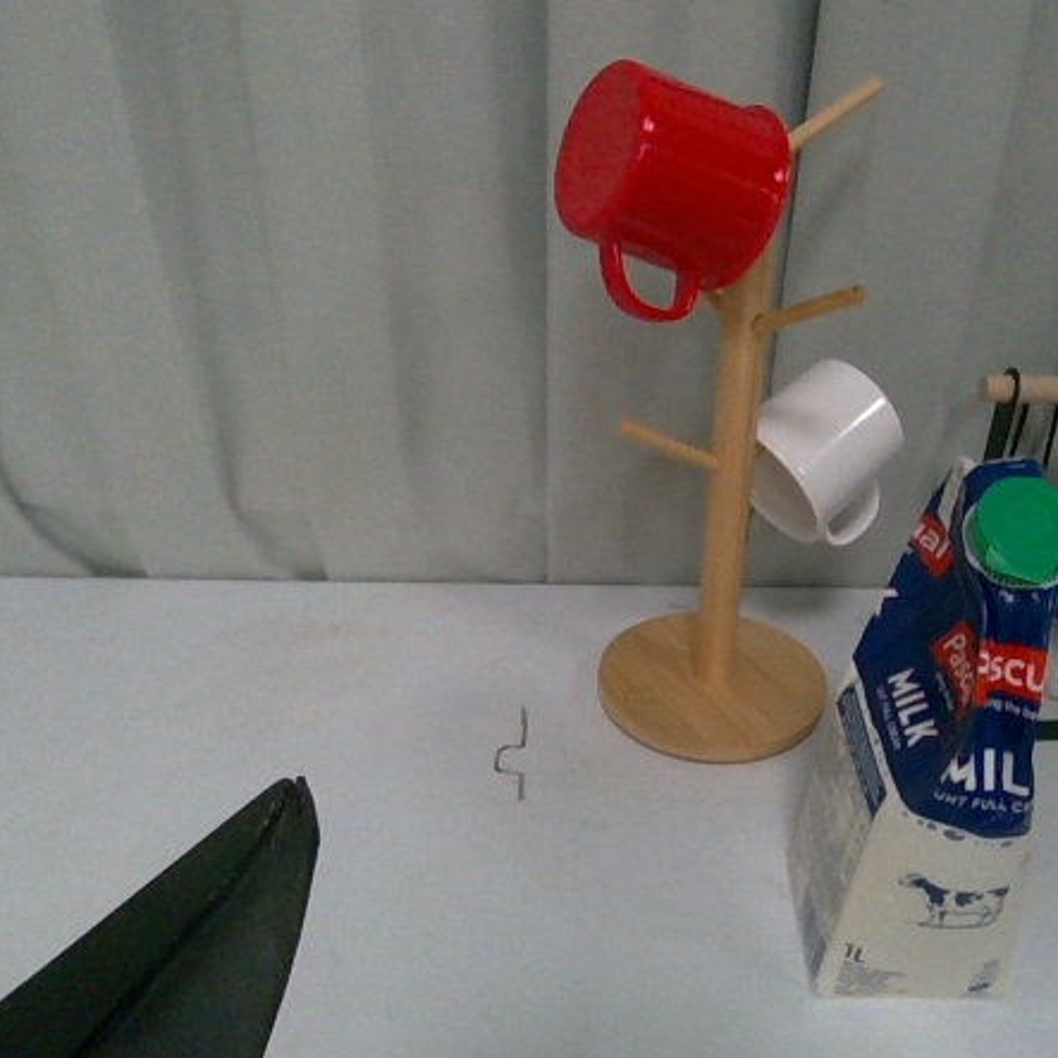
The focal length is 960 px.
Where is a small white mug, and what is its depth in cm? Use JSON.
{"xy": [825, 447], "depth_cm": 45.6}
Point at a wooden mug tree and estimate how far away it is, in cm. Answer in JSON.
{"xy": [727, 478], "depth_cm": 45.3}
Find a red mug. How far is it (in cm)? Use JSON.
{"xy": [669, 161], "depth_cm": 33.9}
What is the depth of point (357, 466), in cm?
55.5
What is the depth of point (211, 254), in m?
0.486
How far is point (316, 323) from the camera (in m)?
0.498
